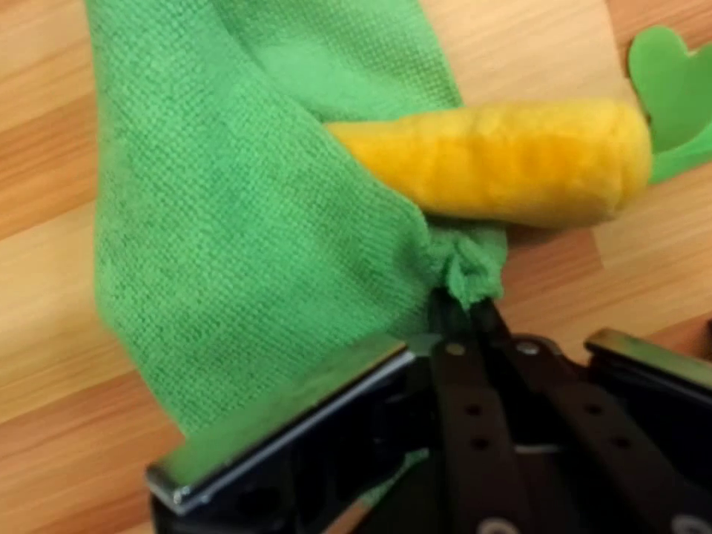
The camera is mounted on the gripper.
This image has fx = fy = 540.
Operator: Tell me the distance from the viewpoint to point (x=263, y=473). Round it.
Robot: Around 9 cm.
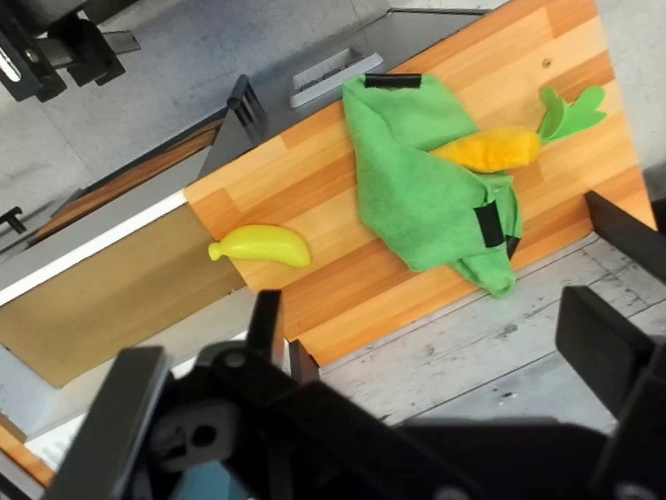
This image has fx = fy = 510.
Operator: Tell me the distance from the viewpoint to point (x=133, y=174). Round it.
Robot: Around 77 cm.
